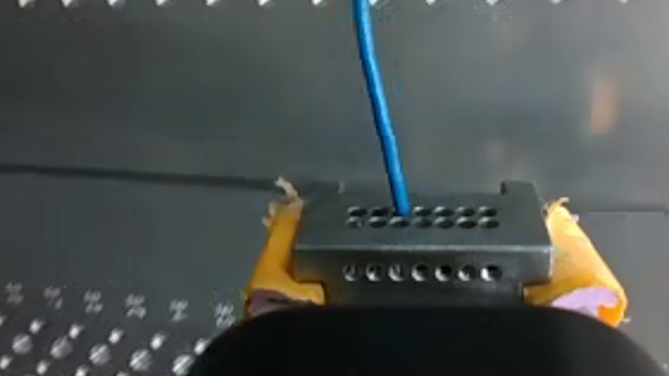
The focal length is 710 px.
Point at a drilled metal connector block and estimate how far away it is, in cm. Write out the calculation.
Pixel: (460, 253)
Endpoints: (295, 252), (547, 241)
Span in the image = sqrt((547 - 295)**2 + (252 - 241)**2) = 252 px
Actual span ~ 3.9 cm
Depth = focal length * actual span / span in the image = 710 * 3.9 / 252 = 11.0 cm
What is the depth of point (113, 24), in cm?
26.6
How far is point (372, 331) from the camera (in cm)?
8.0
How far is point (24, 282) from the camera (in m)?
0.305
